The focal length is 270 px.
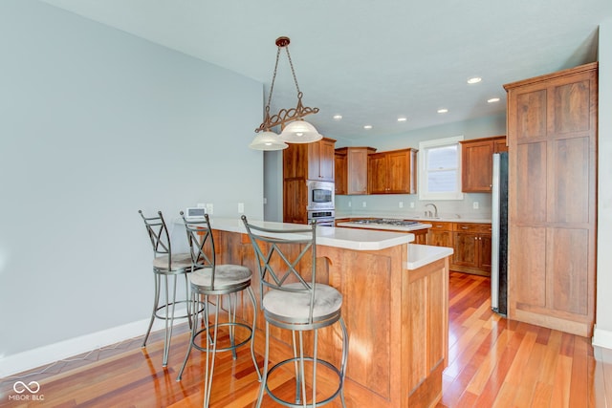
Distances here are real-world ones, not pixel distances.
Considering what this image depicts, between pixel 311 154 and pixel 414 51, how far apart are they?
2.51 m

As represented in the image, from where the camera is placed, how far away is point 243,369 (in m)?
1.98

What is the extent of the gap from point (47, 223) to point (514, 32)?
424 cm

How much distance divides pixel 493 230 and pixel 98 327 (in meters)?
4.00

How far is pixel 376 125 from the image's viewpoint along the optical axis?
5535 millimetres

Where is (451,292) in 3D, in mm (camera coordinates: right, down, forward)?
(1970, 1201, 3691)

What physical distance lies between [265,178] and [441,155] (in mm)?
3568

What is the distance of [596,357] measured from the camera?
83.7 inches

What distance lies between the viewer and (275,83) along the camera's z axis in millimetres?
3549

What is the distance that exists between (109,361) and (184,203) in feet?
4.72

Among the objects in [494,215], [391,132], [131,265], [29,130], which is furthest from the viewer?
[391,132]

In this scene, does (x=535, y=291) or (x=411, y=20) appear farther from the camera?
(x=535, y=291)

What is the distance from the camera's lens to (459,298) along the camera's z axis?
11.3ft

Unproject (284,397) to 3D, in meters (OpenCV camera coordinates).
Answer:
(-0.13, 1.19, 1.69)

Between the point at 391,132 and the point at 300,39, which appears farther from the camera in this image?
the point at 391,132

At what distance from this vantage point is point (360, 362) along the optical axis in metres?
1.53

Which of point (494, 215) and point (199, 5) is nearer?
point (199, 5)

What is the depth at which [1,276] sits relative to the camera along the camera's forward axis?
1.96 metres

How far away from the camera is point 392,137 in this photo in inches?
242

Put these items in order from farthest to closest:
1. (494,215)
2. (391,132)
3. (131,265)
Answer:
(391,132)
(494,215)
(131,265)

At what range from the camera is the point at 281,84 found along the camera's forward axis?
356cm

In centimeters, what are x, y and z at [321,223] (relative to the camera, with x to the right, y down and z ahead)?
(30, 36, 515)

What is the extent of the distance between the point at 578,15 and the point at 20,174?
4.53m
